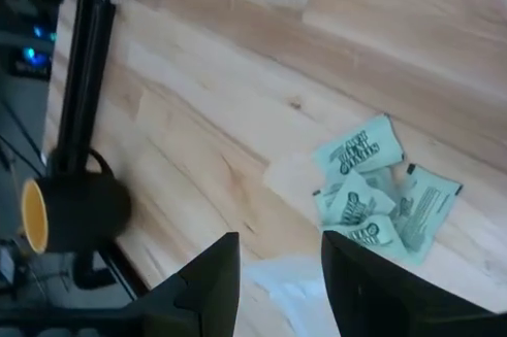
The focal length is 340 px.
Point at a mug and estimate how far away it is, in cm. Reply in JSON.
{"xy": [75, 204], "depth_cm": 38.4}
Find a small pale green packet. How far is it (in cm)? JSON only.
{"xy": [373, 233], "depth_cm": 22.3}
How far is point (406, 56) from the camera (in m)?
0.212
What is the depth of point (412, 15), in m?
0.208
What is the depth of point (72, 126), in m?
0.525
